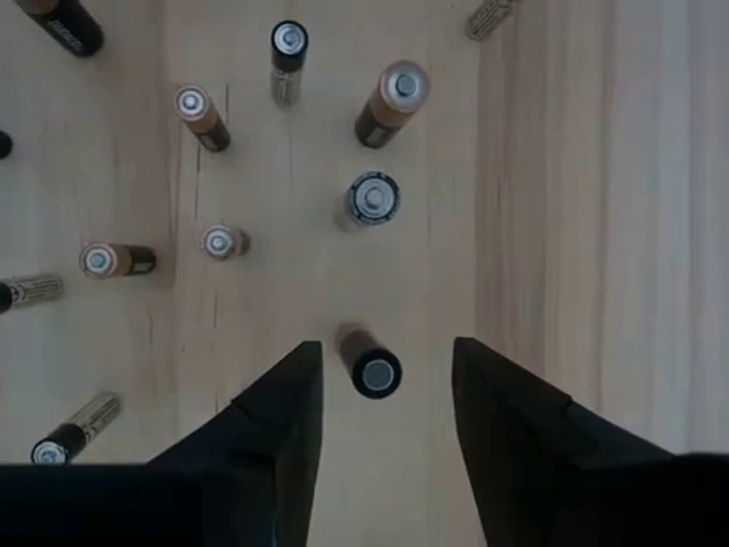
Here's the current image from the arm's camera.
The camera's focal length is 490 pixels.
Farther one, the surface at (383, 187) or the surface at (5, 335)?

surface at (5, 335)

what depth is the surface at (269, 202) at
[mm] Number only.

175

What's the camera's distance to the surface at (500, 441)? [mm] Number only.

79

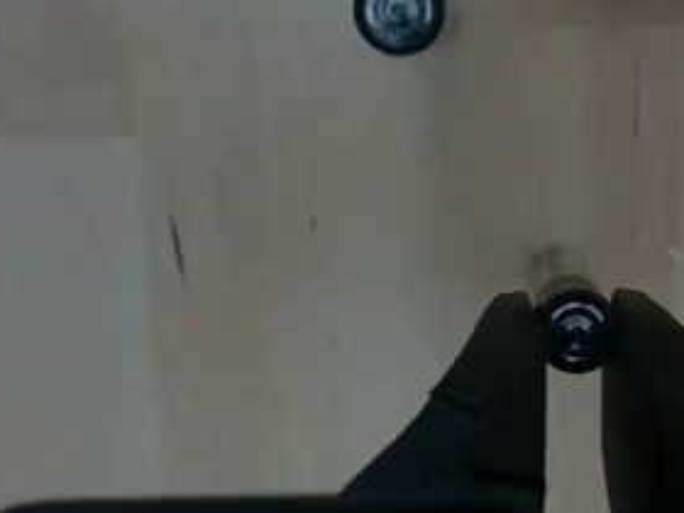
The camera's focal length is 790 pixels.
Farther one, the surface at (592, 52) or the surface at (211, 277)?

surface at (211, 277)

what depth is the surface at (74, 45) at
[mm] Number only.

135

What's the camera's distance to the surface at (20, 140)? [mm] Number only.

141

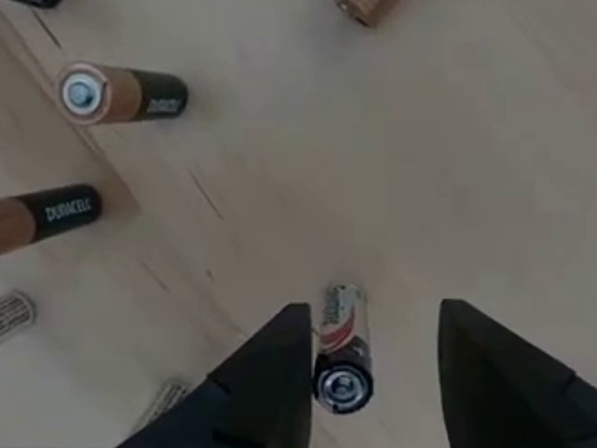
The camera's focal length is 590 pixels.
what depth is the surface at (399, 221) at
[mm] Number only.

135

What's the camera's distance to the surface at (137, 128)? [mm] Number only.

138

